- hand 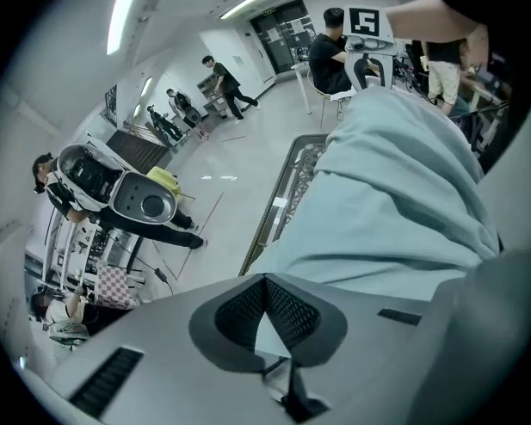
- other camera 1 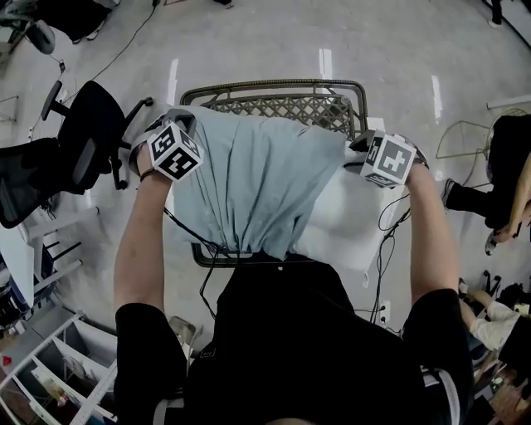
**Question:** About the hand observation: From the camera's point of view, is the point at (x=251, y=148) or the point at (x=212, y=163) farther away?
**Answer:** The point at (x=212, y=163).

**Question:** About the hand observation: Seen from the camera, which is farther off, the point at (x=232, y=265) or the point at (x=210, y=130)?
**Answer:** The point at (x=210, y=130).

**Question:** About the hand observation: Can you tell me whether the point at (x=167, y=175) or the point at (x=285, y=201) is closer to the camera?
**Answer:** The point at (x=285, y=201).

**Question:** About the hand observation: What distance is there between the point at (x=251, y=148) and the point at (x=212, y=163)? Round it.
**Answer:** 0.8 m.

